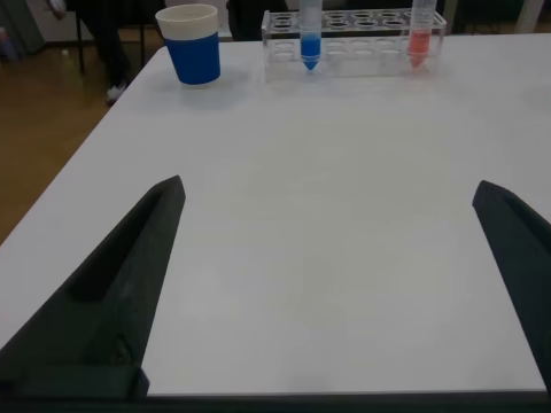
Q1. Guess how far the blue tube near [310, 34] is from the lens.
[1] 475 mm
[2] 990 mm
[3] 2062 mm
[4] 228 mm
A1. 1

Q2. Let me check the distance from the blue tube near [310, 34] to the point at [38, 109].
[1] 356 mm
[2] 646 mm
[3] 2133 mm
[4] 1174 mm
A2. 3

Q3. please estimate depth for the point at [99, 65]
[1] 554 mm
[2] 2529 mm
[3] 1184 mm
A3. 2

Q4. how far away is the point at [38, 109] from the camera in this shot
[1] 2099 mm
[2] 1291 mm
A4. 1

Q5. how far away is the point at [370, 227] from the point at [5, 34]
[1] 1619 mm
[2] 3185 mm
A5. 2

